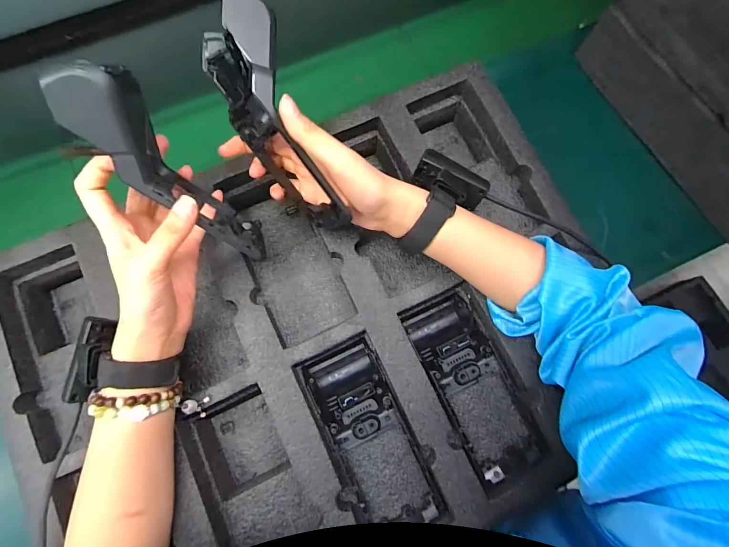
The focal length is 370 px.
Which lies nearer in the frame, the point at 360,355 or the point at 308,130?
the point at 308,130

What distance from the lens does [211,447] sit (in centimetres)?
37.5

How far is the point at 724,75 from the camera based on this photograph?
0.404 m

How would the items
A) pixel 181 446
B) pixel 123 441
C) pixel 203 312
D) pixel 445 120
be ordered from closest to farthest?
pixel 123 441 < pixel 181 446 < pixel 203 312 < pixel 445 120

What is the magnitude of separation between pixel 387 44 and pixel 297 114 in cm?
34.6

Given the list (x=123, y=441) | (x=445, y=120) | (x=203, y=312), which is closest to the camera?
(x=123, y=441)

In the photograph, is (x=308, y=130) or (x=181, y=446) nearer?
(x=308, y=130)

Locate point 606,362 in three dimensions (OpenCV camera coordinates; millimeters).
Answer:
(193, 71, 293)

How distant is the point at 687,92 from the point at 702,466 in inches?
17.27

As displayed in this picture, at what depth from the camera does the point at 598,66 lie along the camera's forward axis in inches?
19.75

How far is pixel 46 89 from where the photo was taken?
21.9 cm

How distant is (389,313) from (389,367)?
52mm

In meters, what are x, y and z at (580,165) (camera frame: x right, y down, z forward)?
(0.335, -0.168, 0.569)

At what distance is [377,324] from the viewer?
366 mm

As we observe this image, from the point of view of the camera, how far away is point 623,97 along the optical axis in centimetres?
49.7

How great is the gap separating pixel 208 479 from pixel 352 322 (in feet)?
0.667

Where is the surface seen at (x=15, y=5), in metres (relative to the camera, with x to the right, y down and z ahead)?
(-0.624, -0.480, 0.656)

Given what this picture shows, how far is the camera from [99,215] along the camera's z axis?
276 mm

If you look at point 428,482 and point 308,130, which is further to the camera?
point 428,482

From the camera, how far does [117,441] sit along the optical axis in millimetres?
283

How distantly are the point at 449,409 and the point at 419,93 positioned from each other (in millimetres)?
348

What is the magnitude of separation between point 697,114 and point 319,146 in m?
0.473

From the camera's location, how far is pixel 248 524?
1.141 feet
